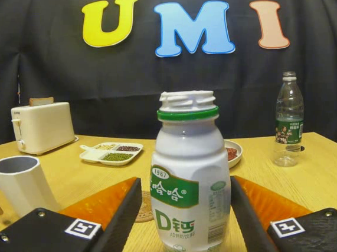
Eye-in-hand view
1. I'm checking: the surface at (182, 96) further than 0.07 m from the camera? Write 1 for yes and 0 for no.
1
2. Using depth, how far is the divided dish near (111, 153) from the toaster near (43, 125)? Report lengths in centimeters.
approx. 28.3 cm
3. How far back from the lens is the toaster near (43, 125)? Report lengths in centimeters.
approx. 56.0 cm
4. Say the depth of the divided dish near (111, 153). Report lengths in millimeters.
approx. 513 mm
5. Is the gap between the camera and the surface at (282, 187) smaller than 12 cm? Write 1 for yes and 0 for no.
0
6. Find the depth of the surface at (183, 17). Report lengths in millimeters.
approx. 766 mm
